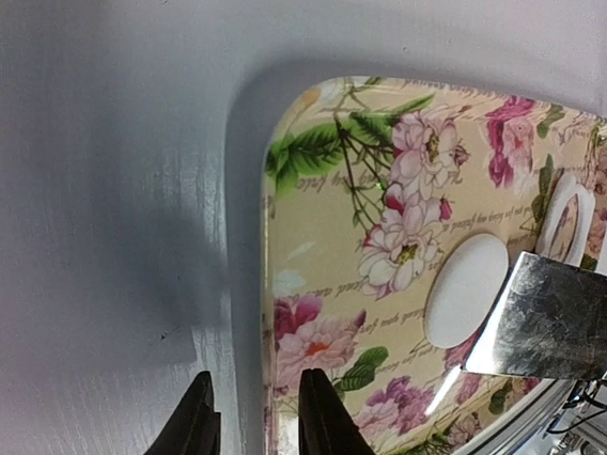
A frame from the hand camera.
how do i move the hand so it points straight at the floral tray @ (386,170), left/right and up/down
Answer in inches.
Right 1.5 in, then up 1.9 in.
how far forward must the claw go to be level with the floral tray
Answer in inches.
1.5 in.
